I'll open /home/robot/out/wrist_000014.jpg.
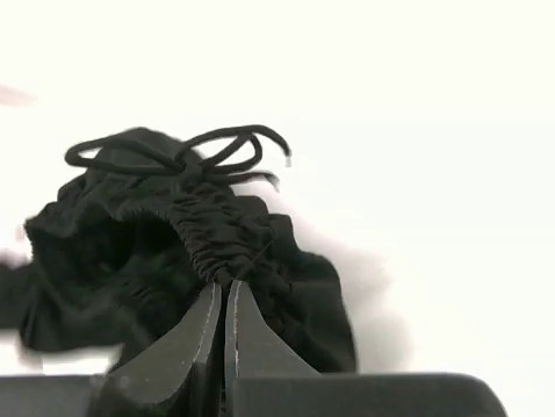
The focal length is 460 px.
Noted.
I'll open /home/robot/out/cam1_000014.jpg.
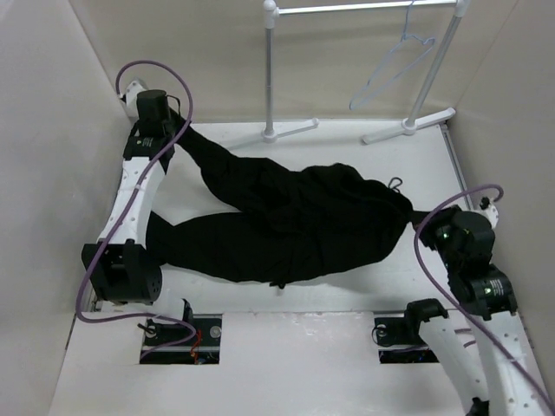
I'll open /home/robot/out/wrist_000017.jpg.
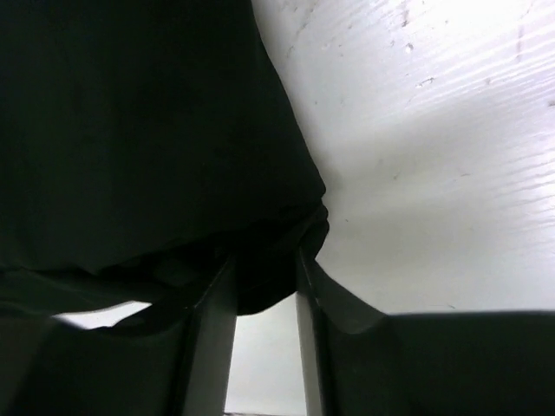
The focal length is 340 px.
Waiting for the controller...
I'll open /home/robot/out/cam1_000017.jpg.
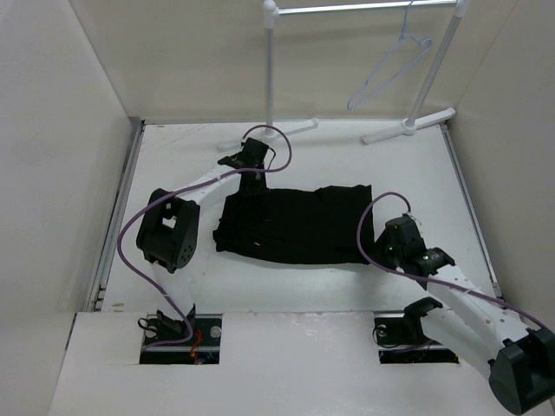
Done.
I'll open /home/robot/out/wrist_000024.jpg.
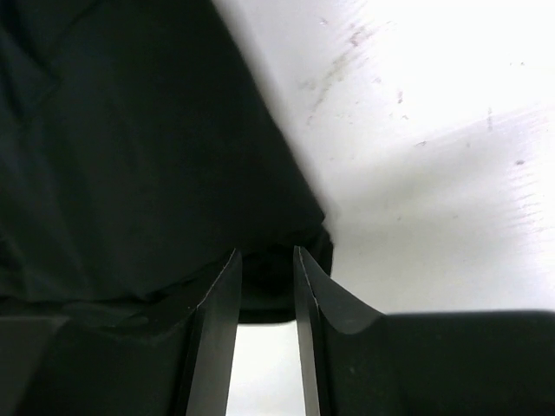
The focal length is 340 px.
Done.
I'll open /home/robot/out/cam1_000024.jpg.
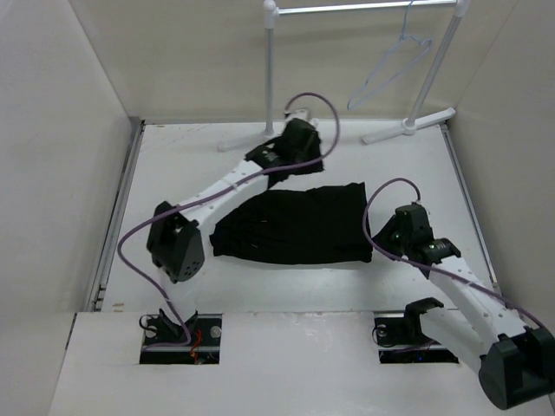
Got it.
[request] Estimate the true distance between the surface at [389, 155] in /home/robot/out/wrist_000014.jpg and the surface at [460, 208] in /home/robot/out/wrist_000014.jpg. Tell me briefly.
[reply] Best guess: 7.1cm.
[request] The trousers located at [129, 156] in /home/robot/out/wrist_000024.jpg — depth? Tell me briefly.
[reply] It's roughly 22.7cm from the lens.
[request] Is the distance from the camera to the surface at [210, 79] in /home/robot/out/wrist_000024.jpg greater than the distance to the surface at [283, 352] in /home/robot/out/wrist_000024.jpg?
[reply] no
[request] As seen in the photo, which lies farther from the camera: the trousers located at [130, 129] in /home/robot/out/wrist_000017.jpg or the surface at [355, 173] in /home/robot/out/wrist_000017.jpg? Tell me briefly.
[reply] The trousers located at [130, 129] in /home/robot/out/wrist_000017.jpg sits farther back.
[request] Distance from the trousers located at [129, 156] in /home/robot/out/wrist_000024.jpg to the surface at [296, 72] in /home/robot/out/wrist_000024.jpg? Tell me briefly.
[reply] approx 12.4cm
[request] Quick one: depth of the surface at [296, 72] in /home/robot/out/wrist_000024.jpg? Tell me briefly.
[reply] 17.9cm.
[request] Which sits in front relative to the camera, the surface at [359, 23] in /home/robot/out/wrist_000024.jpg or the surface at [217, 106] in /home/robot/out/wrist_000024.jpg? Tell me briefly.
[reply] It looks like the surface at [359, 23] in /home/robot/out/wrist_000024.jpg is nearer.
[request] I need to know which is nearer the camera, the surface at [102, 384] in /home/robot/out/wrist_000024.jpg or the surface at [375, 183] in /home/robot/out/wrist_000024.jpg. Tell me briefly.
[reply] The surface at [102, 384] in /home/robot/out/wrist_000024.jpg, it seems.
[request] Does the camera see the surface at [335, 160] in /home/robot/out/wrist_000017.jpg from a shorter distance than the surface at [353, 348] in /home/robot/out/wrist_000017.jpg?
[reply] no
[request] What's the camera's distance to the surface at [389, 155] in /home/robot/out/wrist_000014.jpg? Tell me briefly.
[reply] It's 38.2cm away.
